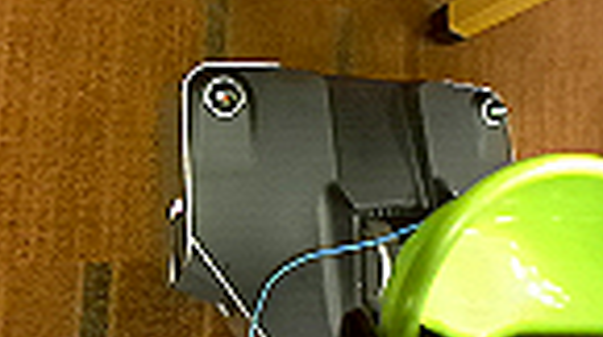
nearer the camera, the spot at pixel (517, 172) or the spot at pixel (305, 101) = spot at pixel (517, 172)
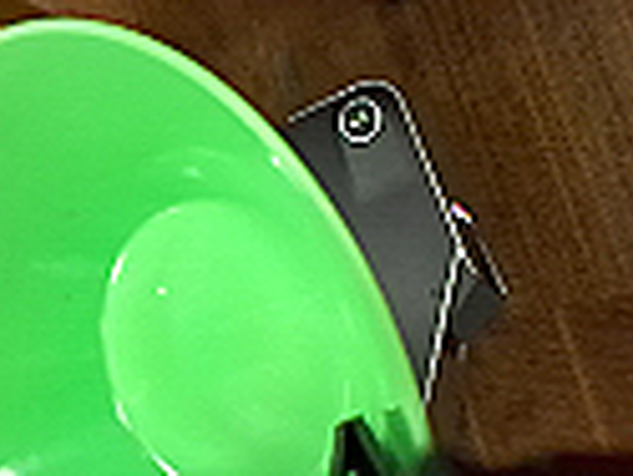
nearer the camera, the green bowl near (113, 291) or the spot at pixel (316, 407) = spot at pixel (316, 407)
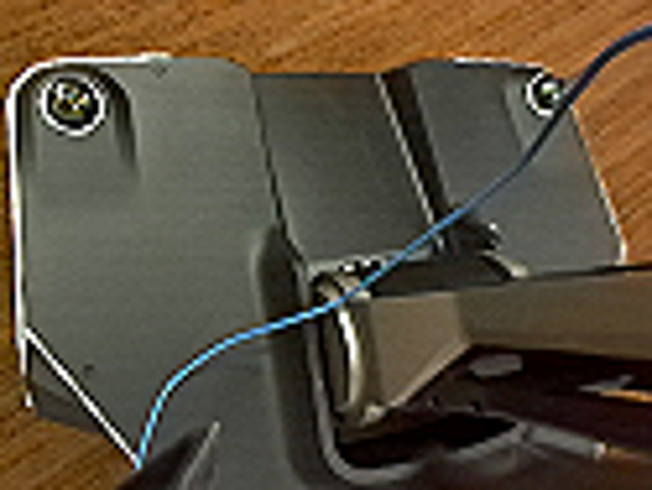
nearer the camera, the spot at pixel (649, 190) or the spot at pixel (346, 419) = spot at pixel (346, 419)
